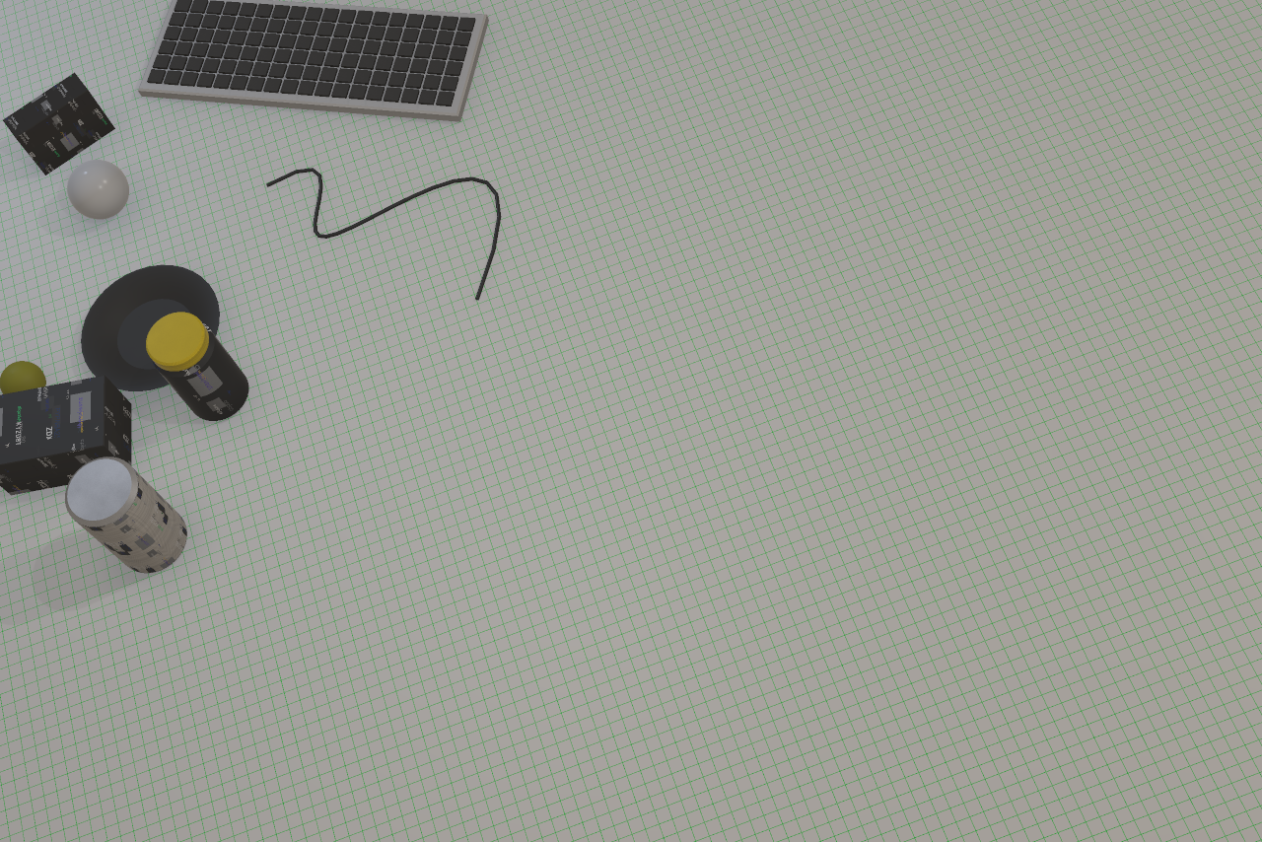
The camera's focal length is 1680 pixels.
### Does pixel x=918, y=608 or the ball at x=98, y=189 sit farther from the camera?
the ball at x=98, y=189

### Say the depth of pixel x=28, y=88.
1.82 meters

### How much distance separates the camera from pixel x=127, y=350?
1.65 meters

### Give the 3D distance separating the ball at x=98, y=189 and the can at x=125, y=515.
0.40 meters

### What's the z-distance of pixel x=487, y=189 from the camera?
1.68 meters

### If you measured straight from pixel x=127, y=350 to pixel x=175, y=525 with a ruler, what would you get?
0.22 meters

### the depth at the can at x=125, y=515?
1.45 meters

